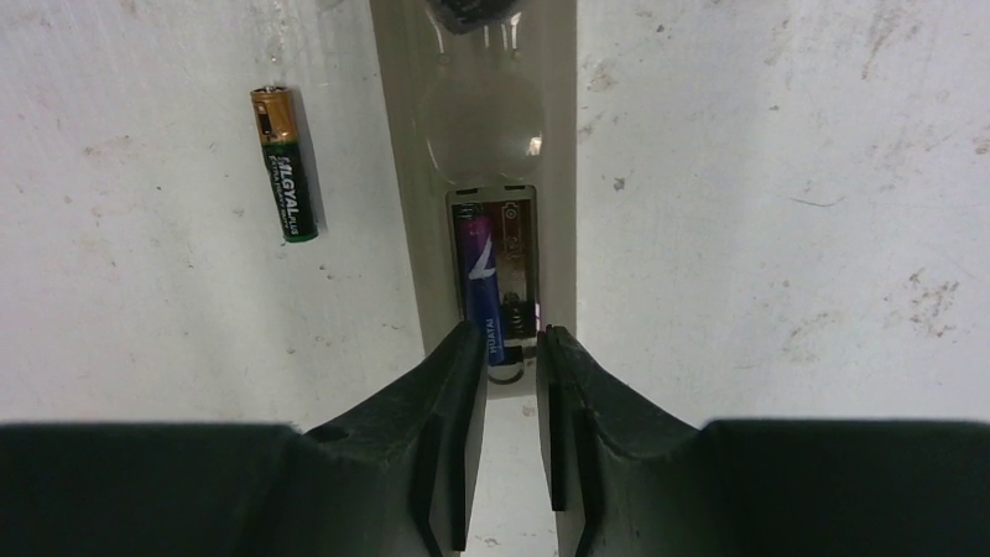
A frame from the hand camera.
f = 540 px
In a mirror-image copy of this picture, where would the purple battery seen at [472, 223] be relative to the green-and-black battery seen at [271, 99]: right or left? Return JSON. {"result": "left"}
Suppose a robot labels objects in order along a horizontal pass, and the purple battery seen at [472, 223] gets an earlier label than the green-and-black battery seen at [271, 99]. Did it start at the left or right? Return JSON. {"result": "right"}
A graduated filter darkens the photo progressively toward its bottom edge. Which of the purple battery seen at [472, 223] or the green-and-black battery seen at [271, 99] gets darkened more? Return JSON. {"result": "the purple battery"}
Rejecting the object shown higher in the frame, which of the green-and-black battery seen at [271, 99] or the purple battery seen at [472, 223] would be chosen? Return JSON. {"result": "the purple battery"}
